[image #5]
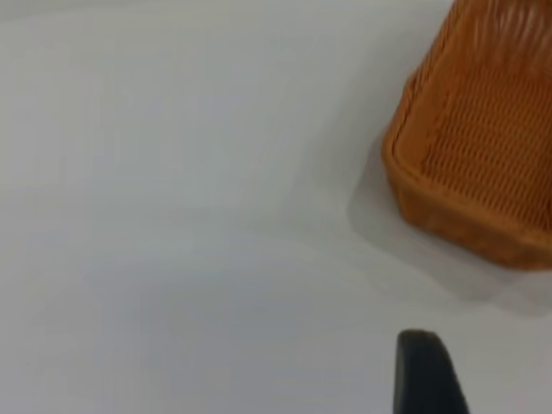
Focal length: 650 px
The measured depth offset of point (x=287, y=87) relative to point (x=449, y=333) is 12.6 cm.
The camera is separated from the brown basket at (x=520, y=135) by 63.2 cm.
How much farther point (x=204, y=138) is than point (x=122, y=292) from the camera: 9.0 cm.
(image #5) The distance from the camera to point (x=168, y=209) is 55.4 cm.
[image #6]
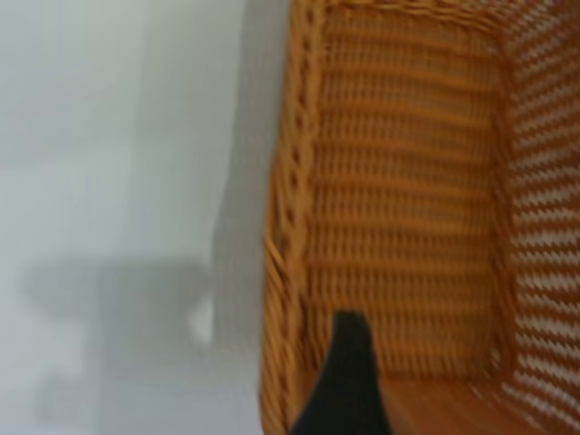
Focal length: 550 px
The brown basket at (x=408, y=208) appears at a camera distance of 33.5 cm.
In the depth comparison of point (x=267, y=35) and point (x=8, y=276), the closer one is point (x=8, y=276).
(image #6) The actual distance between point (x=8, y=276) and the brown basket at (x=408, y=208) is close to 22.1 cm.
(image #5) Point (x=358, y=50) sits 68.4 cm from the camera.
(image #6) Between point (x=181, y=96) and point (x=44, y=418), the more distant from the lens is point (x=181, y=96).
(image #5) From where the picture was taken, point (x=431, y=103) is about 58.0 cm away.
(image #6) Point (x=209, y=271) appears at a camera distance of 30.8 cm.
